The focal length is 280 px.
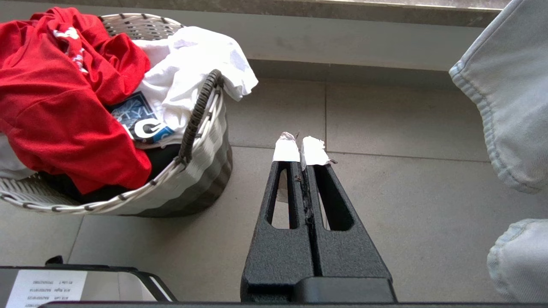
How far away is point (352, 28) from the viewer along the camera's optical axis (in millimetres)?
650

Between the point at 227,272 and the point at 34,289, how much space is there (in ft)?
1.161

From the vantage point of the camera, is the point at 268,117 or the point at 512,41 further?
the point at 268,117

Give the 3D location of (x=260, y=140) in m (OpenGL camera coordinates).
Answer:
(-0.038, 0.042, -0.787)

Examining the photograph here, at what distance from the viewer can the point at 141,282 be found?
0.404m

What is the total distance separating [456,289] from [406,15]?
0.632 m

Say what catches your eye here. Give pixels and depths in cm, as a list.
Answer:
- basket (193,170): 42.3 cm

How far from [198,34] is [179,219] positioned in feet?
1.481

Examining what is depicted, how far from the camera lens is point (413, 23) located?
2.018 feet

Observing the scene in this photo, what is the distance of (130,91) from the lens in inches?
15.17

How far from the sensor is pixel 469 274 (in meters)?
0.640

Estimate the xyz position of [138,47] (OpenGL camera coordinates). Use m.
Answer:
(-0.212, 0.169, -0.431)

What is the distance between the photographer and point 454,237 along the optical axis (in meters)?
0.675

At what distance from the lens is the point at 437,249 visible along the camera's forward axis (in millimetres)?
663

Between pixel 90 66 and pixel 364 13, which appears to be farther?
pixel 364 13

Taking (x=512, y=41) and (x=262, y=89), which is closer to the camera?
(x=512, y=41)

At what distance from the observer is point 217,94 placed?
0.414 metres

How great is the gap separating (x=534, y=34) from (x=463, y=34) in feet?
1.450
